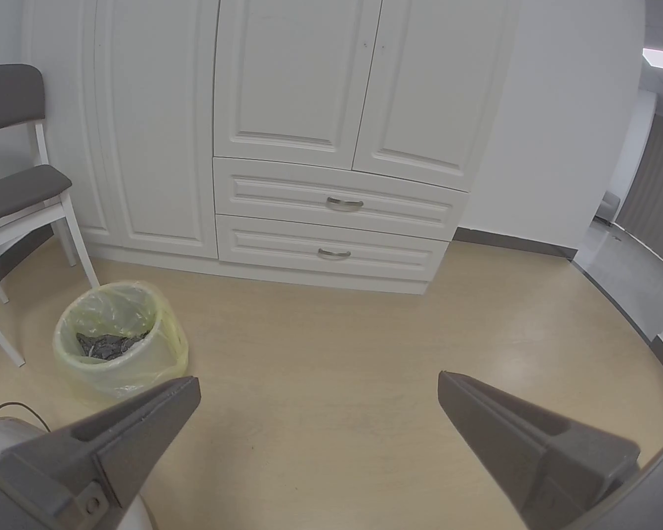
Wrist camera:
Which one's nearer, pixel 293,329 or pixel 471,245?
pixel 293,329
Which is at a greater distance from the camera, pixel 299,474 or pixel 241,114?
pixel 241,114
Work out how far pixel 337,170 is from the camera's viewpoint. Use mm. Leave out the unit.
700
Let me know the depth of pixel 299,86. Use mm. Leave out the unit.
560
